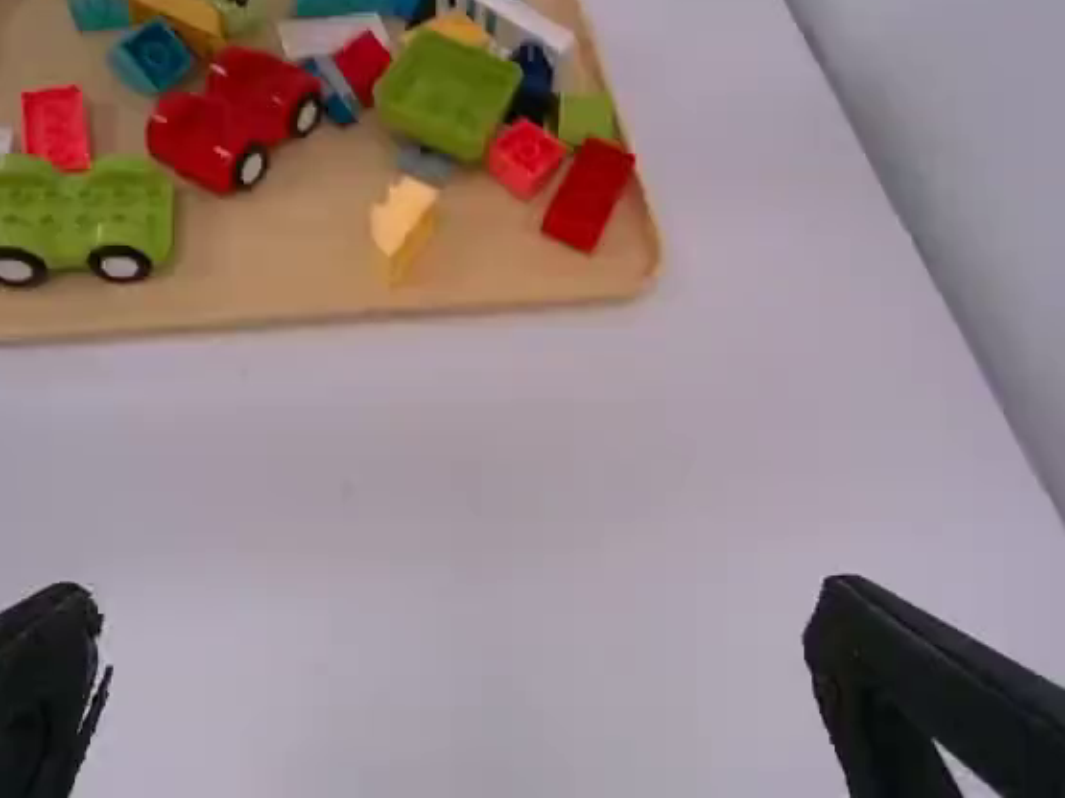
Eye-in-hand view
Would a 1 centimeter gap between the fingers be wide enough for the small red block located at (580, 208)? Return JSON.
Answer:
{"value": false}
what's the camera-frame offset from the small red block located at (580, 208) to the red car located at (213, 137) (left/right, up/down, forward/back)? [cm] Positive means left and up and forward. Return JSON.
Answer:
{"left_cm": 19.3, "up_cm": 3.5, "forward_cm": -1.3}
